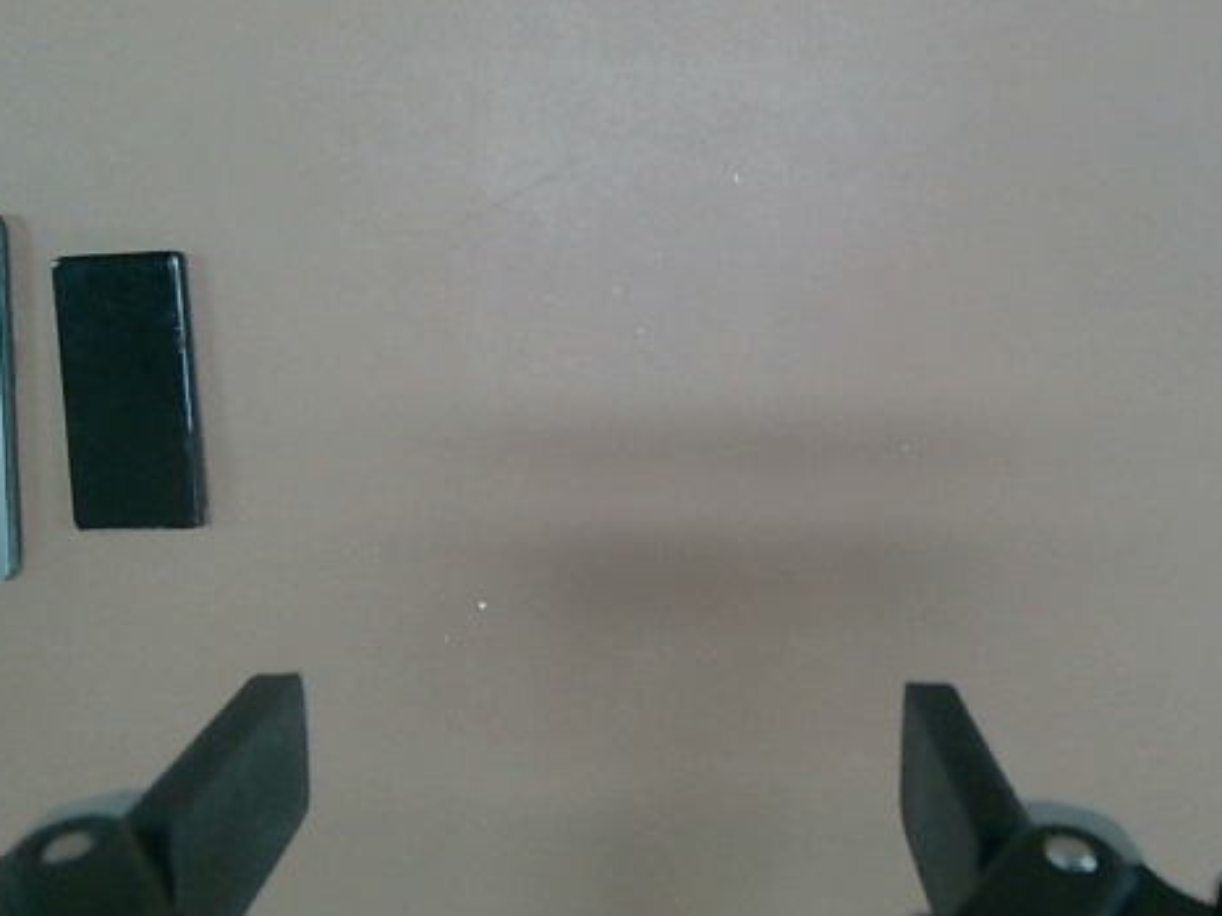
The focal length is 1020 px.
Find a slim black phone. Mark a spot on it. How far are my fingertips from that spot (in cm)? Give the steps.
Where the fingertips would meet: at (615, 705), depth ≈ 16.4 cm
Slim black phone: at (129, 391), depth ≈ 56.6 cm
Forward = object depth − fingertip depth = 56.6 − 16.4 = 40.2 cm
Right of the fingertips ≈ -30.0 cm
Down from the fingertips ≈ -2.9 cm
Total distance = √(forward² + right² + down²) = √(40.2² + (-30.0)² + (-2.9)²) = 50.2 cm
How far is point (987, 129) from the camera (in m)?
0.555
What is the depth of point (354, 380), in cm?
57.1
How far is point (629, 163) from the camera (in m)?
0.558
